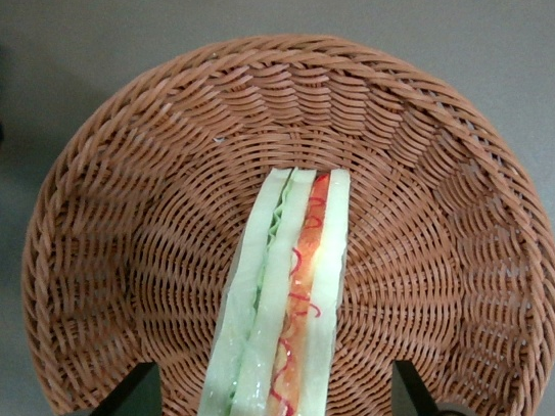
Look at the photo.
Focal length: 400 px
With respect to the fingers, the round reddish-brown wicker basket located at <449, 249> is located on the right.
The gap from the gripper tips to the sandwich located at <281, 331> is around eighteen millimetres.
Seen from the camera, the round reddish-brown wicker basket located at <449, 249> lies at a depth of two hundred forty-five millimetres.
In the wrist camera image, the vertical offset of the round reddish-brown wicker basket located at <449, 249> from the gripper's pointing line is thirty-five millimetres up.
